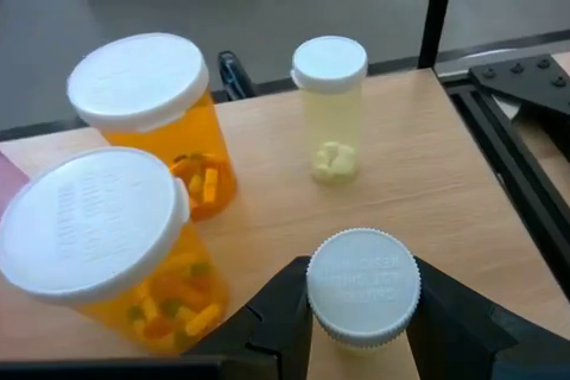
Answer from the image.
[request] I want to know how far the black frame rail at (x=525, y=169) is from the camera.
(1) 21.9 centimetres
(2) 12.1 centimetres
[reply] (1) 21.9 centimetres
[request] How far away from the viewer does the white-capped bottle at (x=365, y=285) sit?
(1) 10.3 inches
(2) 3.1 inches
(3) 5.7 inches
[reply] (2) 3.1 inches
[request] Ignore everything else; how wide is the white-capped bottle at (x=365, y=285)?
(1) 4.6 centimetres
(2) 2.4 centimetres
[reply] (2) 2.4 centimetres
